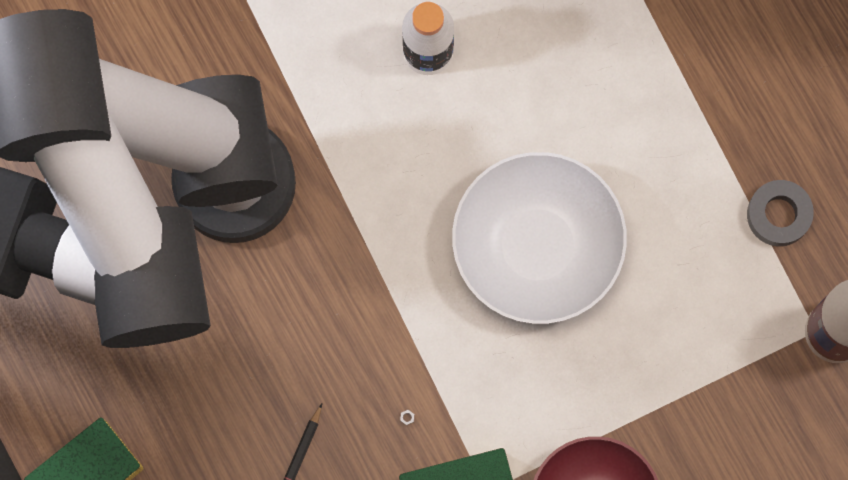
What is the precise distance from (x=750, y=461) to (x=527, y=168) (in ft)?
1.173

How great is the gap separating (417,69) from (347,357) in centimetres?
29.5

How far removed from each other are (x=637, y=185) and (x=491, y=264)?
166 millimetres

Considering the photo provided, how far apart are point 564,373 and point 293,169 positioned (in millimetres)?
331

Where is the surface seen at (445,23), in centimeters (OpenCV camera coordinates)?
(2.1, -20.8, 234.7)

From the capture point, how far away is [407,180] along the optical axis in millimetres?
2423

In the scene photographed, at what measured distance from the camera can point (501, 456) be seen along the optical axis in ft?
7.686

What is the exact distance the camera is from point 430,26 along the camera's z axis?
2325 mm

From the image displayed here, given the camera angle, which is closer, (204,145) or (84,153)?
(84,153)

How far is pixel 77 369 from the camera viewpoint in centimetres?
239.0

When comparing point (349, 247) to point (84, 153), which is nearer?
point (84, 153)

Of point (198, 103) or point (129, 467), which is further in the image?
point (129, 467)

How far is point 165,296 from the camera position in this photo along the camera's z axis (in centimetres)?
200.0

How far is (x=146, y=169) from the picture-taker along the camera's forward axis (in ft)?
7.962

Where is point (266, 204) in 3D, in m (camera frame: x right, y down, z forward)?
(-0.153, -0.035, 2.384)

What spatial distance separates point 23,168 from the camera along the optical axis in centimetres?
242.7

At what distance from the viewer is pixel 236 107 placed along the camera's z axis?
7.238ft
